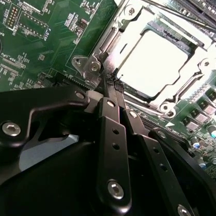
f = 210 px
does the spot at (75, 109) sit further than 6.2 cm away from the lens
True or false?
true
What depth would a depth sensor at the camera report for the spot at (40, 10) in centimeters?
13 cm
Estimate the camera's range to the cpu cover at (129, 22). I need it in centimeters.
14 cm
Check whether the distance from the camera to the spot at (60, 136) exceeds 5 cm. True or false?
true
What depth does the camera see the spot at (61, 59) at in centimeters?
15 cm
Camera distance of the spot at (96, 9) in centimeters?
14 cm
how far apart the spot at (61, 59) and the cpu cover at (129, 22)
I need it in centimeters.
6 cm
